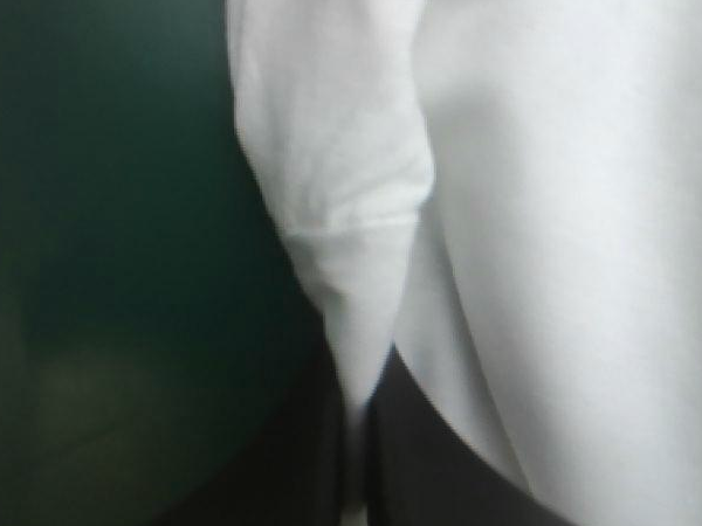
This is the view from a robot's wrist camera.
Q: is the T-shirt at (345,209) further away than 5.3cm from cam
Return a boolean.
A: True
Q: is point (324,249) more distant from the lens than point (310,445)
Return a boolean.
A: True
Q: i need the depth for point (425,298)
Report lengths in centimeters. Reply in plain English.
A: The camera sees point (425,298) at a depth of 12.6cm.
Q: Can you tell if point (80,54) is more than 6.4cm away from the camera? Return a boolean.
A: True
Q: Taking 7cm as the threshold, is point (104,233) beyond it from the camera? Return a boolean.
A: True
Q: Estimate the camera's range to point (520,158). Report lengths in centimeters. Reply in plain English.
A: Point (520,158) sits 12.1cm from the camera.
Q: At what distance from the camera does point (214,312) appear (centimeters)? Reply in plain English.
A: The camera is separated from point (214,312) by 12.0cm.
